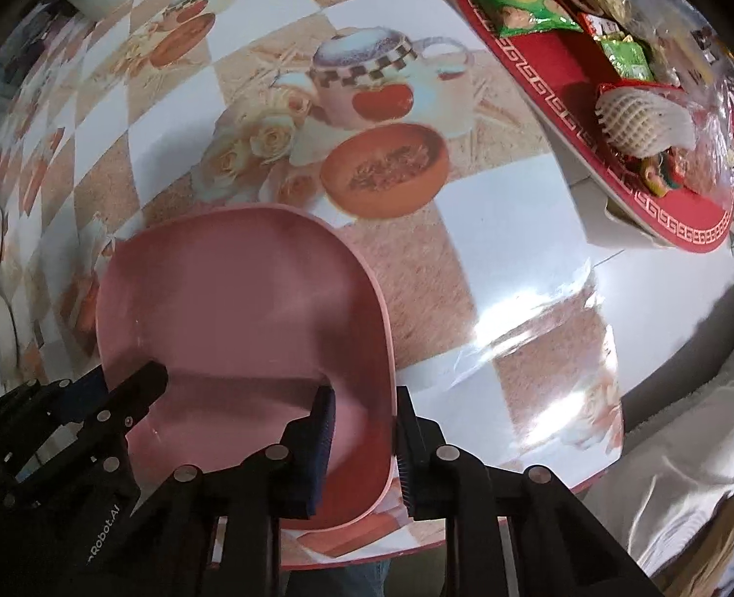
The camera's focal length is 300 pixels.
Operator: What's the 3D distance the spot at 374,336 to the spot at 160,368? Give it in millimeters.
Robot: 107 mm.
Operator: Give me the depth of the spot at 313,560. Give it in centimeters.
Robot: 14.2 cm.
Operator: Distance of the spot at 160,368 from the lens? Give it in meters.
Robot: 0.121 m.
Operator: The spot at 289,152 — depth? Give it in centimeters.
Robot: 12.9 cm.
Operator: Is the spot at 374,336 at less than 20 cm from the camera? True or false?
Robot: True.
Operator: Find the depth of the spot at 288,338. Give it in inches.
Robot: 4.9 in.
